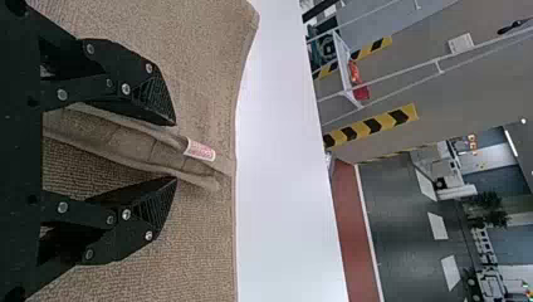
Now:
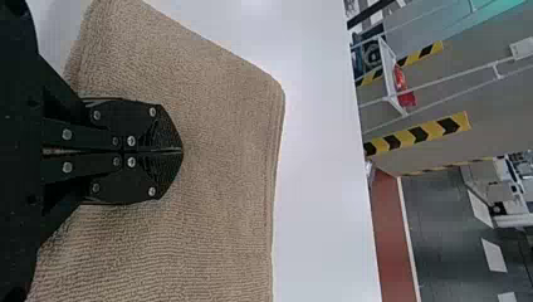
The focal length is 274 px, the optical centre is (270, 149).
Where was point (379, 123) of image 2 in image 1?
[336, 116]
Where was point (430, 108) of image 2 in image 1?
[382, 101]
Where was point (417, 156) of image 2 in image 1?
[372, 145]
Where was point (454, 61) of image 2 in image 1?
[402, 55]
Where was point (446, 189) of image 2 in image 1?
[398, 170]
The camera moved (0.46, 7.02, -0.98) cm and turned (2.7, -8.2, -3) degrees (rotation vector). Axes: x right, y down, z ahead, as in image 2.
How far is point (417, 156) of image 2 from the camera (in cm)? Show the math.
Match in image 1: (372, 145)
Lens distortion: small
With the camera's turn undone = (372, 145) rotated by (-2.7, 8.2, 3) degrees = (419, 165)
Disparity in y = 165 - 156 = 9 px, too small to triangulate
Depth by eye ~ 220.1 cm
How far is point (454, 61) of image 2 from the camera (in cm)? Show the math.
Match in image 1: (402, 55)
Lens distortion: small
With the camera's turn undone = (402, 55) rotated by (-2.7, 8.2, 3) degrees = (457, 70)
Disparity in y = 70 - 61 = 9 px, too small to triangulate
Depth by eye ~ 188.7 cm
